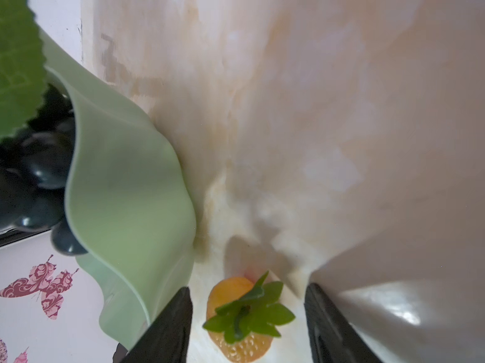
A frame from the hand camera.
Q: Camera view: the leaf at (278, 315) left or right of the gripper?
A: right
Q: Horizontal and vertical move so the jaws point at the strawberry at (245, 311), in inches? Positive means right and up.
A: (+0.0, -0.3)
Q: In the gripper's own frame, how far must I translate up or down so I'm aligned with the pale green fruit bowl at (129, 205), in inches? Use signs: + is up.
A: +1.4
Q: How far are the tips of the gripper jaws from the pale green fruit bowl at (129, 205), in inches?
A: 2.5
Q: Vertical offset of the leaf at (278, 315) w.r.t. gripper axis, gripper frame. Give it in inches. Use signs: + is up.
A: -0.4
